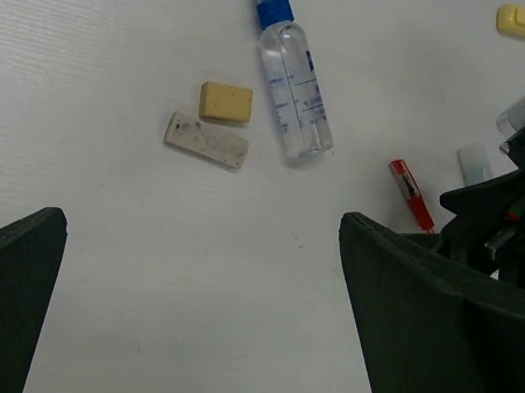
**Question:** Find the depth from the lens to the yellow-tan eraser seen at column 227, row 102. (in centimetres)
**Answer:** It's 29.7 centimeters away.

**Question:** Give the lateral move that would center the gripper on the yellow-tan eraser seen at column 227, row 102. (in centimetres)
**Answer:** Maybe 1.2 centimeters to the right.

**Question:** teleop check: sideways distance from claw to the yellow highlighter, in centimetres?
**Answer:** Around 26.9 centimeters to the right.

